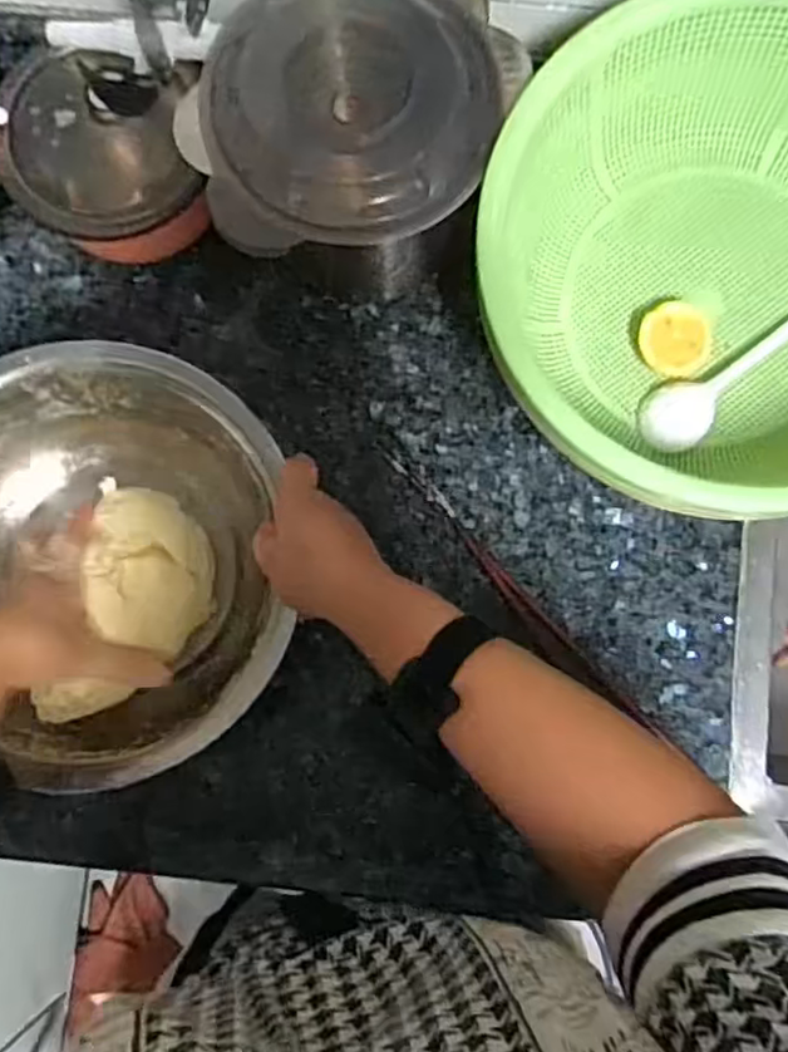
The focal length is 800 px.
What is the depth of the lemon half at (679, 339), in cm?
57.4
